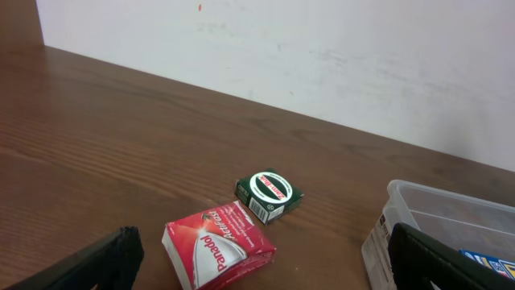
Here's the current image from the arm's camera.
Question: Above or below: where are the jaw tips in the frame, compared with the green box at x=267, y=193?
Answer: Below.

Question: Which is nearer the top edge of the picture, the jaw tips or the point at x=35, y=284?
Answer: The jaw tips.

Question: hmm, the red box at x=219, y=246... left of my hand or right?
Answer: left

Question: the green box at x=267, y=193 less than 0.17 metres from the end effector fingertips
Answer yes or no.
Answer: No.

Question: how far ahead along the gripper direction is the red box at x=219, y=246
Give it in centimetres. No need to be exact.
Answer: 10

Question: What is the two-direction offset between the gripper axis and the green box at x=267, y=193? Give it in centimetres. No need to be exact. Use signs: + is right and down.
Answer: 1, 12

